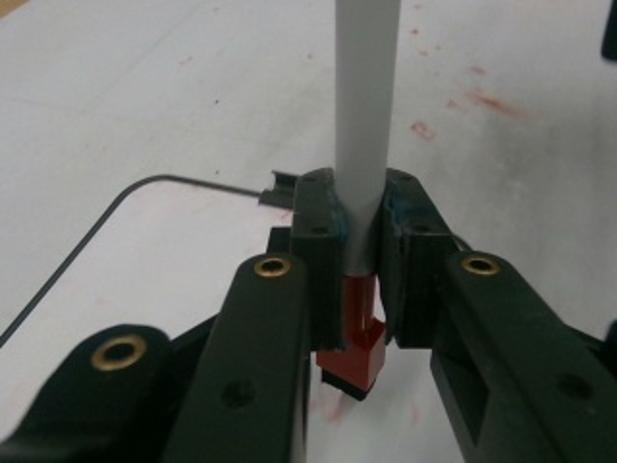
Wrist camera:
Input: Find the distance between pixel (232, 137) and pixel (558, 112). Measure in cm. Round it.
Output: Looks like 17 cm.
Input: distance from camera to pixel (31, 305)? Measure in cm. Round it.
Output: Estimated at 17 cm.
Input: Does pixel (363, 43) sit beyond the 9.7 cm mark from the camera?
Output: no
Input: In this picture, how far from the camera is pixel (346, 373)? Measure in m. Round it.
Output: That's 0.11 m.
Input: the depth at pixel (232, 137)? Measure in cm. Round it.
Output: Roughly 22 cm.
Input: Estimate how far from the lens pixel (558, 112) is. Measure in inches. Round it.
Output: 8 in from the camera.
